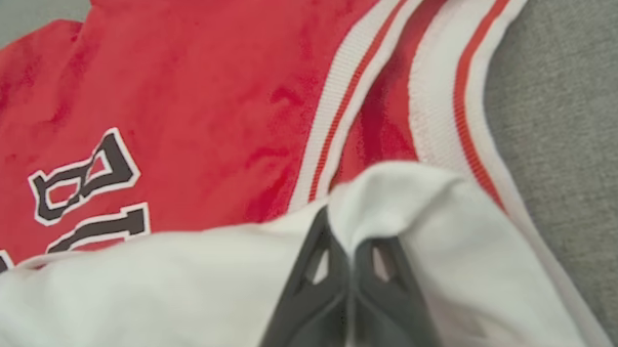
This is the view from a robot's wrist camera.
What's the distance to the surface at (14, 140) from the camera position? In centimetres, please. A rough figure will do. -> 24 cm
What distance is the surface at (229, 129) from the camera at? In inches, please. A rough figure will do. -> 7 in
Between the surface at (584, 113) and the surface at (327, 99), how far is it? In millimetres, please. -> 66 mm
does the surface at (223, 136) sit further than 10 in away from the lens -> no
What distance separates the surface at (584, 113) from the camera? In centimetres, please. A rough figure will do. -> 12 cm
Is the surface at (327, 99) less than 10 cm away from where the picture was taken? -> no
